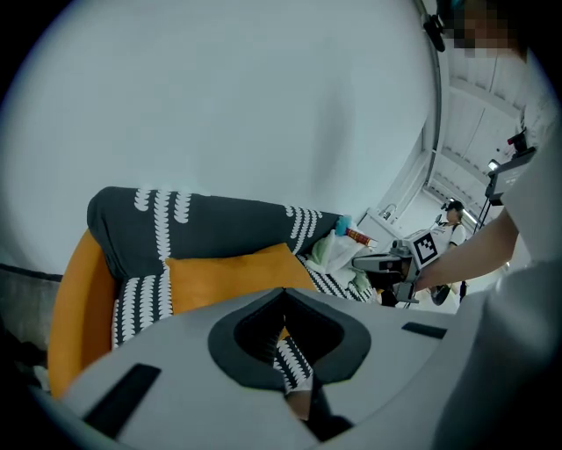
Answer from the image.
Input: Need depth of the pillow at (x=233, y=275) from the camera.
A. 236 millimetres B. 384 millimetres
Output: B
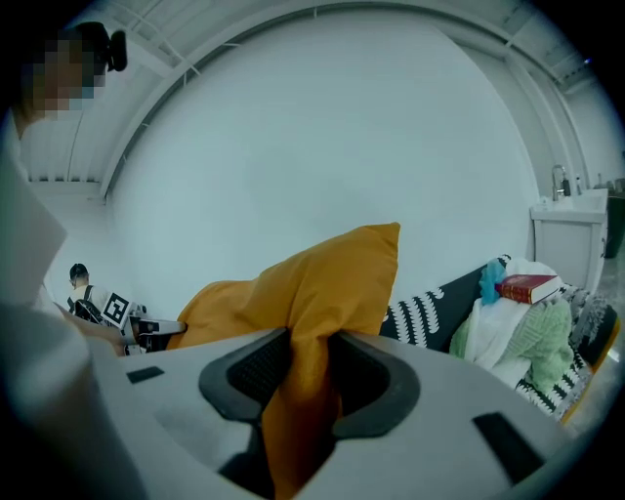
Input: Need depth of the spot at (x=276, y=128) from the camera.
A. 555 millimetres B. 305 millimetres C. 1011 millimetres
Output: A
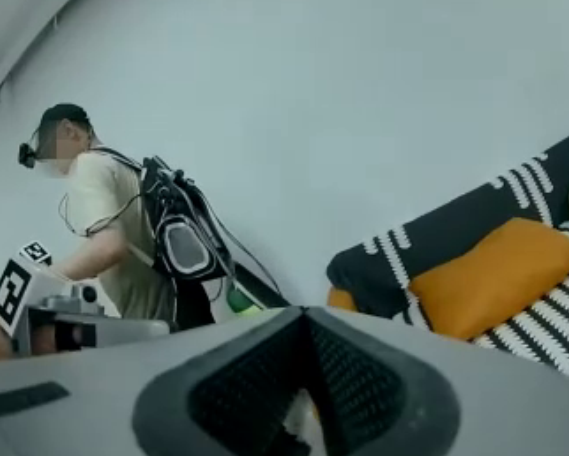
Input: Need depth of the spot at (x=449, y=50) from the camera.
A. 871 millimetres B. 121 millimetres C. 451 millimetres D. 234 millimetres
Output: A
